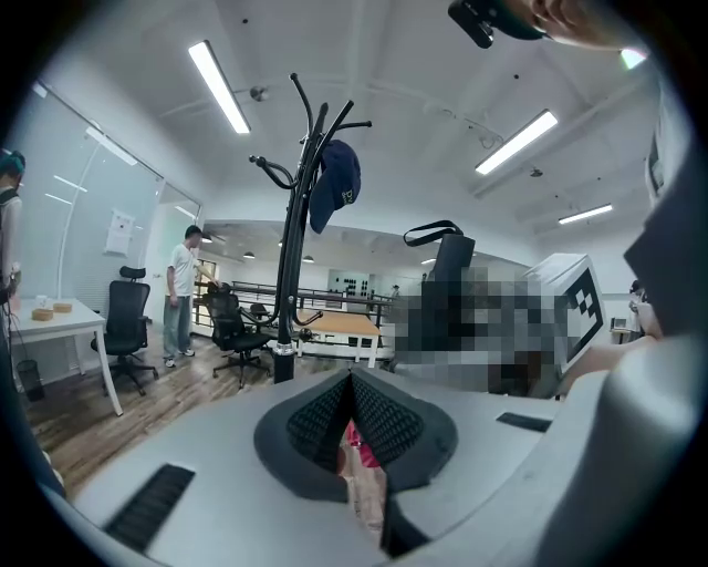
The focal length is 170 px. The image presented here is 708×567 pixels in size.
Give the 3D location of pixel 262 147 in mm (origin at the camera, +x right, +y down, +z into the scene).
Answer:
(-1498, -2224, 2078)

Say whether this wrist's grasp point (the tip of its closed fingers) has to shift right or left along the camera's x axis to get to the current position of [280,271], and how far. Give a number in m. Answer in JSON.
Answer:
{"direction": "left", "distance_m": 0.183}

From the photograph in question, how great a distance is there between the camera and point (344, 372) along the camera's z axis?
9.9cm

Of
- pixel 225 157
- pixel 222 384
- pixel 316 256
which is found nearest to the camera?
pixel 222 384

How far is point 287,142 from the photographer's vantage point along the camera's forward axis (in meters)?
2.048

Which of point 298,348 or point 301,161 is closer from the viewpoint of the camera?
point 301,161

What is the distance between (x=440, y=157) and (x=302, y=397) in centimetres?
336.7

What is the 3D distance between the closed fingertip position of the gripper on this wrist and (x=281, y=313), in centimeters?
31.1

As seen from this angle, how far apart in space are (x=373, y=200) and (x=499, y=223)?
3068mm

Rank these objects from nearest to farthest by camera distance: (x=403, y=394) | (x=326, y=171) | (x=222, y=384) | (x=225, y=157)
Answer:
(x=403, y=394) < (x=326, y=171) < (x=222, y=384) < (x=225, y=157)

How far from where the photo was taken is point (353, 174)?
36.6 centimetres

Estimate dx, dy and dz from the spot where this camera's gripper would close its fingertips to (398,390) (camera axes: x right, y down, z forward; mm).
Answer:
(14, -1, -37)

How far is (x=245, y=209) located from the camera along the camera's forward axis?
2548 mm

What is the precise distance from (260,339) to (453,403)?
6.993 ft

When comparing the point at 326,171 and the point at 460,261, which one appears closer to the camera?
the point at 460,261

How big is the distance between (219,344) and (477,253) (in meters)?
4.761

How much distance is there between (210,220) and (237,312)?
207.6 centimetres

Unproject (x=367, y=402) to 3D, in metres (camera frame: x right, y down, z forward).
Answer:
(0.008, 0.066, 0.081)

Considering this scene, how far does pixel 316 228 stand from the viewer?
394 millimetres

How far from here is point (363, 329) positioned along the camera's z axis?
1.711 m

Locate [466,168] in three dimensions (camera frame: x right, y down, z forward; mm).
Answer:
(1978, -2029, 2276)

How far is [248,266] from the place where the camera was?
447.1 centimetres

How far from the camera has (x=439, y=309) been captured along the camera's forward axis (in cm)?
12.2

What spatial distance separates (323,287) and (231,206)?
2921 millimetres

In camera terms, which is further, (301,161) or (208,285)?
(208,285)

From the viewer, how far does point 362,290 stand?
178.76 inches

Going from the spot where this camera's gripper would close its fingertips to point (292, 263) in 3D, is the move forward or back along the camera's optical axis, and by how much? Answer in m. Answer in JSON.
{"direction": "forward", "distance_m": 0.263}
